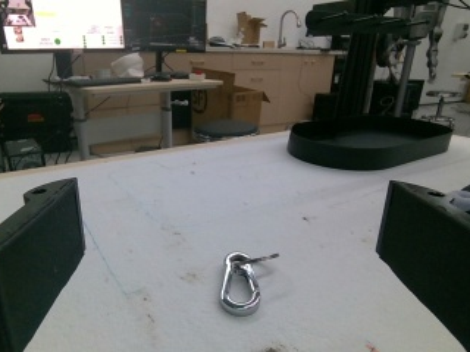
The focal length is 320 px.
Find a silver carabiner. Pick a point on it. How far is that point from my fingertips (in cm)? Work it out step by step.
Where the fingertips would meet: at (225, 197), depth ≈ 11.4 cm
Silver carabiner: at (240, 308), depth ≈ 18.1 cm
Forward = object depth − fingertip depth = 18.1 − 11.4 = 6.7 cm
Right of the fingertips ≈ 1.4 cm
Down from the fingertips ≈ 6.8 cm
Distance = √(forward² + right² + down²) = √(6.7² + 1.4² + 6.8²) = 9.6 cm
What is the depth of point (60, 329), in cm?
17.0
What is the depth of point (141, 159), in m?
0.45
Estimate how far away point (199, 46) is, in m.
2.04
